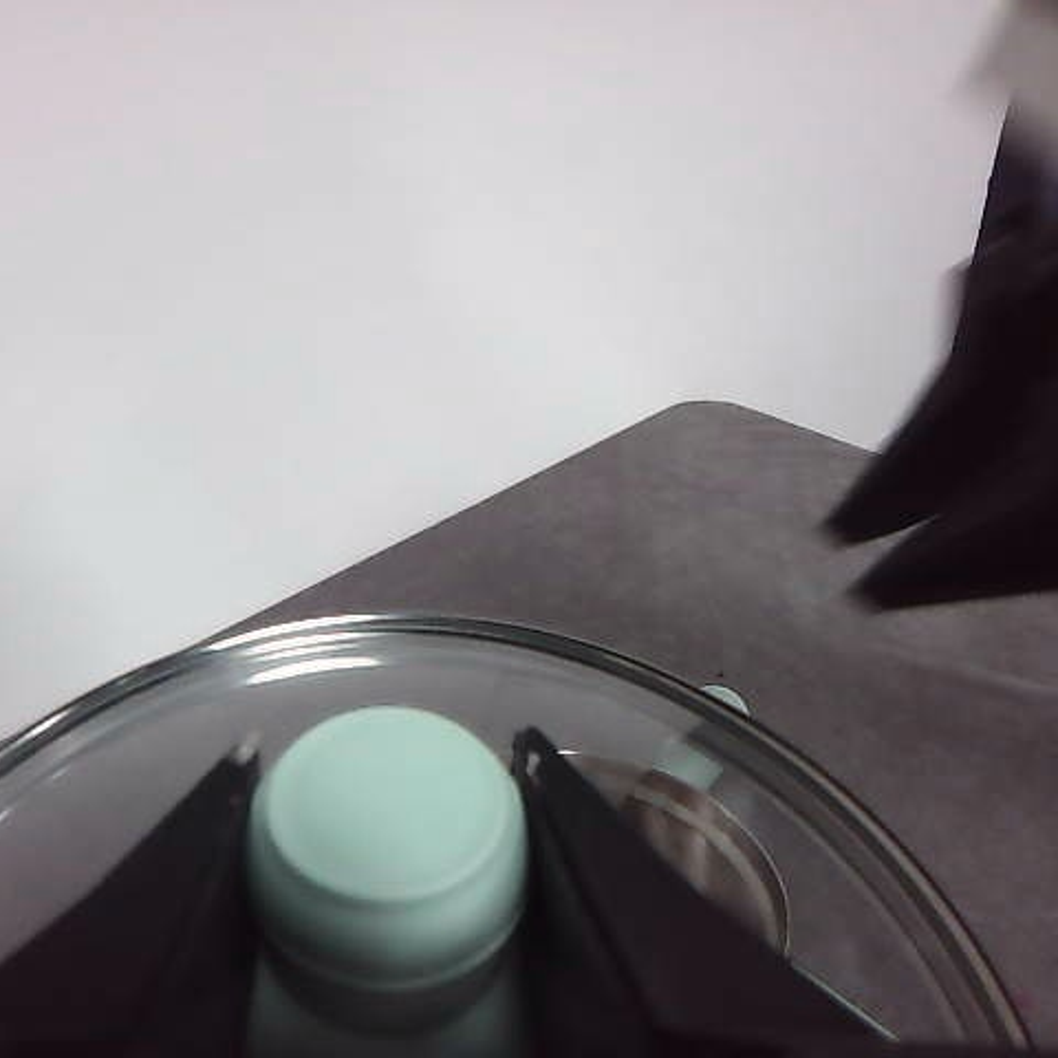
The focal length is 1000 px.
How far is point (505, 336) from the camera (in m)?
0.87
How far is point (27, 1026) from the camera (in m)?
0.07
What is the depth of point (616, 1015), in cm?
7.9
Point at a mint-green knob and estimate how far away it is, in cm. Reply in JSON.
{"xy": [386, 836], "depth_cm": 9.8}
